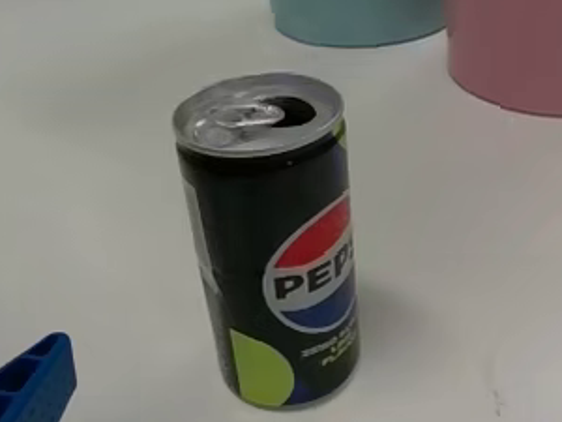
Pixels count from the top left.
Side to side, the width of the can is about 1.9 in.
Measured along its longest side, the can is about 4.4 in.
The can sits 8.3 in from the camera.
